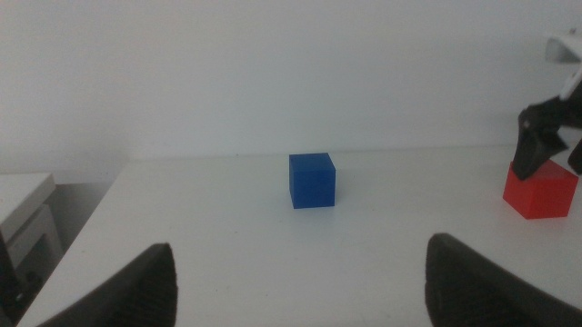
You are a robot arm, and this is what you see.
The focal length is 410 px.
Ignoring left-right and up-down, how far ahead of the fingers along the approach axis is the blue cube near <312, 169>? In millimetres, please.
~349 millimetres

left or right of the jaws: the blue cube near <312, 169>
right

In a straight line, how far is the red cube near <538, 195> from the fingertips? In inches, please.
~16.9 inches

